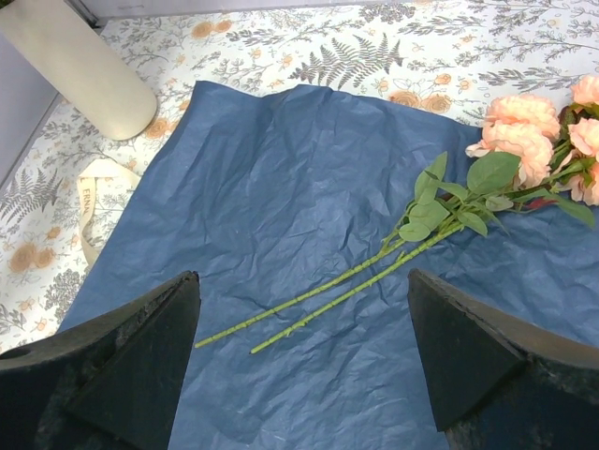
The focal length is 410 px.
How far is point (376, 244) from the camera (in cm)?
41.7
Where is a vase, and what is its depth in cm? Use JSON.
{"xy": [49, 33], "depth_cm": 45.7}
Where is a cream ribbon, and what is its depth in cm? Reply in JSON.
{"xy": [104, 169], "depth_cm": 59.1}
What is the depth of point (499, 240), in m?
0.391
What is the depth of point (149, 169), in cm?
53.3
